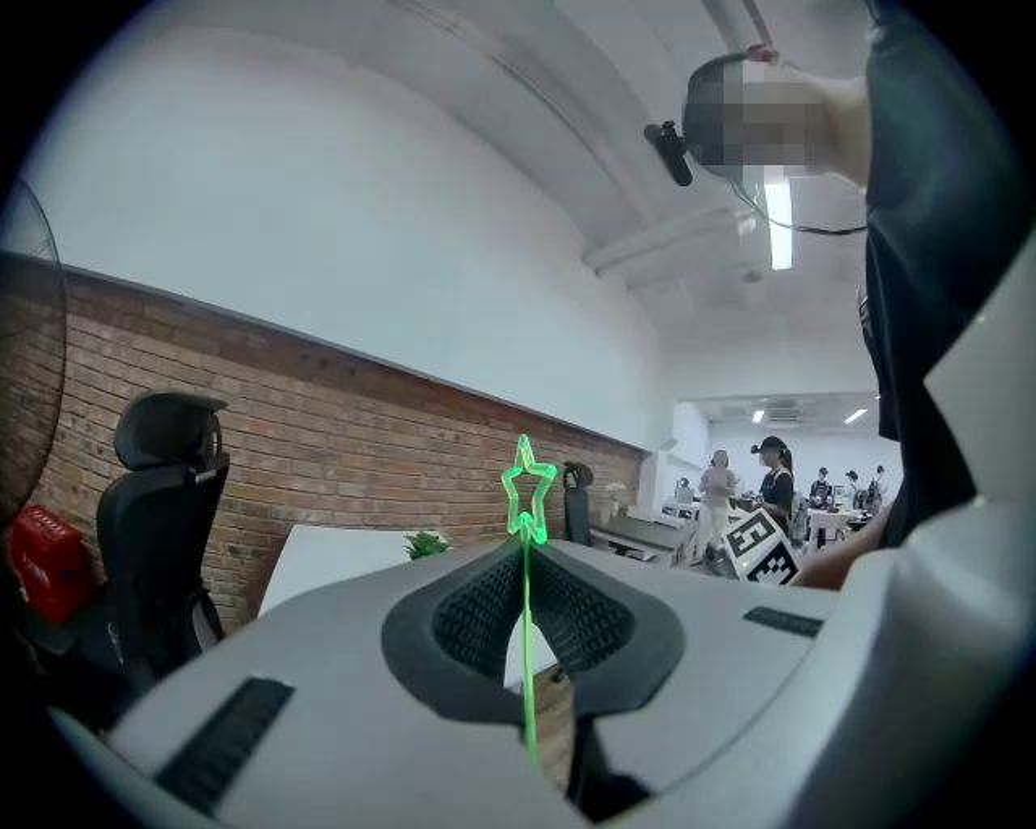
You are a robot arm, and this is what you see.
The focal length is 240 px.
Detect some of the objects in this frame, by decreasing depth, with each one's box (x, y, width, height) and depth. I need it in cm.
1. green potted plant: [605, 481, 21, 39]; 195.9 cm
2. black office chair: [562, 461, 32, 85]; 141.5 cm
3. gray desk: [591, 513, 103, 50]; 135.9 cm
4. green potted plant: [406, 531, 44, 29]; 58.0 cm

